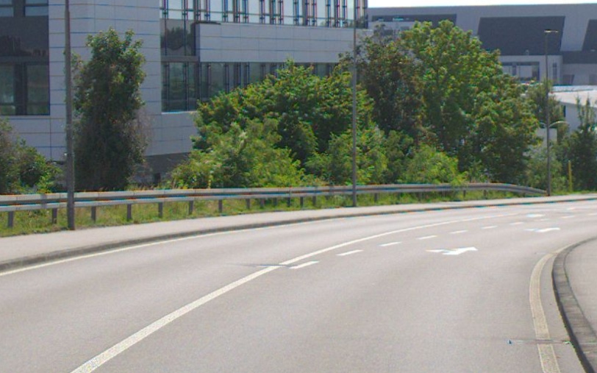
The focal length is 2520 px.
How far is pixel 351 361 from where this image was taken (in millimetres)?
18145

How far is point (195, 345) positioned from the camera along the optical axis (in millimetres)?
19610

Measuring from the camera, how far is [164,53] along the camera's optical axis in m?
71.5

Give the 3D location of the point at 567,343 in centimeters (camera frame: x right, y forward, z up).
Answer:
(215, 2010, -125)

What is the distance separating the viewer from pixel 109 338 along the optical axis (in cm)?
2027

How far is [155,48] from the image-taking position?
71.3 m

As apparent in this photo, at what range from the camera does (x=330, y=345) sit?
19757 millimetres

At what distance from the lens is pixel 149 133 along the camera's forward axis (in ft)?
234

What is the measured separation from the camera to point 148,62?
7155 centimetres

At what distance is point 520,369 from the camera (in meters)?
17.6

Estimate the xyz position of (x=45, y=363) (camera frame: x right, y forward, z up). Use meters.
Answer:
(-1.77, 17.66, -1.23)
